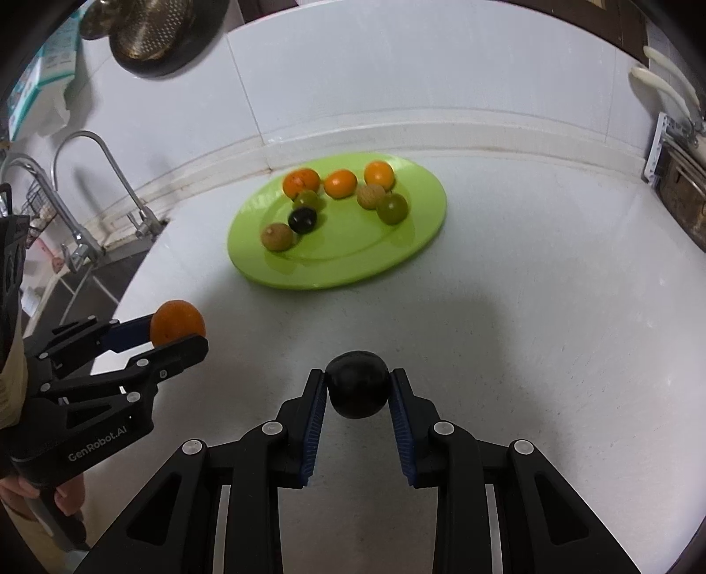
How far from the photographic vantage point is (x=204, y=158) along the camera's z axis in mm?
352

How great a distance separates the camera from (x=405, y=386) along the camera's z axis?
99mm

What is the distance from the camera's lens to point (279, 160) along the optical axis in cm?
35.4

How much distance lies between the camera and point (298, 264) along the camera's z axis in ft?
0.695

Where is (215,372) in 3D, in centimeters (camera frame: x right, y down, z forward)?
(-10.5, 5.1, 17.7)

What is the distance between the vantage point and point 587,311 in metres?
0.153

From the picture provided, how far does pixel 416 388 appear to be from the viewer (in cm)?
15.0

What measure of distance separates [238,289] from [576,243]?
0.320 metres

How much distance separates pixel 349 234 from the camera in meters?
0.233

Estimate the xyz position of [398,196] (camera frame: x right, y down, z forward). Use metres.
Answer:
(0.035, -0.091, 0.218)

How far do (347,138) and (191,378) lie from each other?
34.4 cm

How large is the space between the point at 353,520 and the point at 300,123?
0.432 meters

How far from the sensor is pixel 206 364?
0.599 ft

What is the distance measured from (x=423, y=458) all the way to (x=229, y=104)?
44.4cm

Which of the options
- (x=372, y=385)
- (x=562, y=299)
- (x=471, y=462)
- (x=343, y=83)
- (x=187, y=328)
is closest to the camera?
(x=471, y=462)

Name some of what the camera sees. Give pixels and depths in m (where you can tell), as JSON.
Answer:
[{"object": "green plate", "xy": [410, 251], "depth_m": 0.189}, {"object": "dark plum", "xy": [357, 383], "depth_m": 0.104}, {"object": "tap", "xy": [79, 238]}, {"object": "metal colander", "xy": [149, 26]}]

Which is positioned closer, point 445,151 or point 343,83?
point 343,83

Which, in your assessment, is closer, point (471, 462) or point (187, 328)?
point (471, 462)
